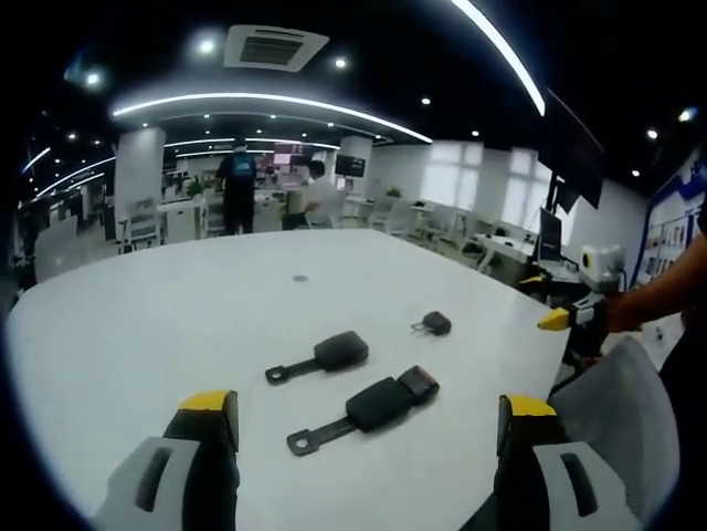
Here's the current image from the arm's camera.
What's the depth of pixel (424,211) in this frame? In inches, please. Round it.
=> 164 in
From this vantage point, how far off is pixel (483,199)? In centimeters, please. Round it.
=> 414 cm
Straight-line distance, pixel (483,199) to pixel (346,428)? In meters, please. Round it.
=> 5.00 m
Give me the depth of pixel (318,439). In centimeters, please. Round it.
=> 22 cm
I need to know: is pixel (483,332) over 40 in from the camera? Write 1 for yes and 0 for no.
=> 0
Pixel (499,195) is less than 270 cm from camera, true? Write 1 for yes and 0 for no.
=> 0
